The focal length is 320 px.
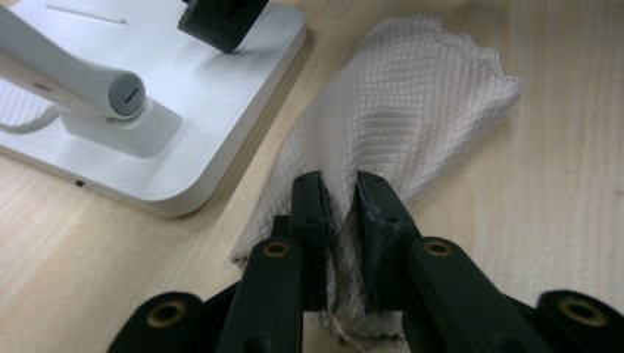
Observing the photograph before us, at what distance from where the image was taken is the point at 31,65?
7.6cm

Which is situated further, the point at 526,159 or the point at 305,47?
the point at 305,47

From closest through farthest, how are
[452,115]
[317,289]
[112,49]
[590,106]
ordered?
[317,289] → [452,115] → [590,106] → [112,49]

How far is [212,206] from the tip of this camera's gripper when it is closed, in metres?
0.050

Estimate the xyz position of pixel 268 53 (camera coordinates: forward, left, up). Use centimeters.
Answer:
(14.6, 2.0, 5.6)

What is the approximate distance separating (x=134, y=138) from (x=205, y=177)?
2.8cm

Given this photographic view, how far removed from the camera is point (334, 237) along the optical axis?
88 millimetres

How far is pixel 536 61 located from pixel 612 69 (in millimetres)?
31

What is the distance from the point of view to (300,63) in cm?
16.0

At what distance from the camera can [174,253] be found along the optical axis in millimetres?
117

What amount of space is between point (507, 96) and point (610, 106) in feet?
0.223

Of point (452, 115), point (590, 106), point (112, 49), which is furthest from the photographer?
point (112, 49)

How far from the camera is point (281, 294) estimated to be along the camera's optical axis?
55 millimetres

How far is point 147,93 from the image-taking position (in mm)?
137

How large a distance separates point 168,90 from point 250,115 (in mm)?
39

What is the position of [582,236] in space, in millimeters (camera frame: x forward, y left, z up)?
(109, -93, -20)

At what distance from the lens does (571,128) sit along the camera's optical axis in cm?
13.1

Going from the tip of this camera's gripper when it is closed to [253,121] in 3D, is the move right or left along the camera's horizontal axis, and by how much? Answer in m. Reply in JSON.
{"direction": "left", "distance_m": 0.034}

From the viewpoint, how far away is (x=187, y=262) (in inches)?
4.52

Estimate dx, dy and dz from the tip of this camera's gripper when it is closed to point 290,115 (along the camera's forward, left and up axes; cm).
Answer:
(3.2, 1.9, 3.5)

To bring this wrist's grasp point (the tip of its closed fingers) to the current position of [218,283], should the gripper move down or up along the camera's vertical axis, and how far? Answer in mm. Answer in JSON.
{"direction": "down", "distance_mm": 29}

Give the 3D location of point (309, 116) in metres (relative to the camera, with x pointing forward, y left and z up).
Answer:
(0.116, 0.001, 0.022)

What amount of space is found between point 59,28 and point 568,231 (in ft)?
0.820

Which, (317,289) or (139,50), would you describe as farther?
(139,50)

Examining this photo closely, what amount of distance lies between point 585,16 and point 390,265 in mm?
184

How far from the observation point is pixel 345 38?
6.66 inches

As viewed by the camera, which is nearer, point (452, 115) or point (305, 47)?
point (452, 115)
